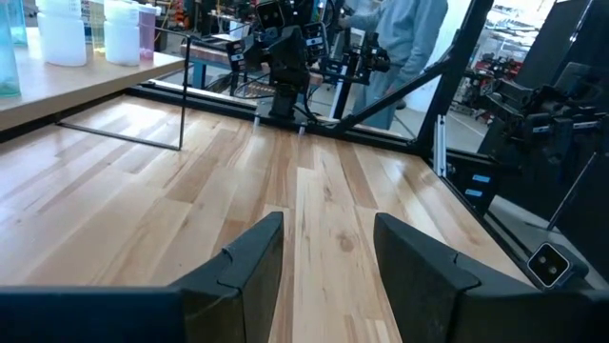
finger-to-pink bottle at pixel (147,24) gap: 39.1 centimeters.
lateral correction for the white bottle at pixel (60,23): Left.
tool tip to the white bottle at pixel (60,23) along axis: 20.8 centimeters.
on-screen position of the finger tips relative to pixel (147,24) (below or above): Below.
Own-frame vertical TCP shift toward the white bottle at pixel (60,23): Up.
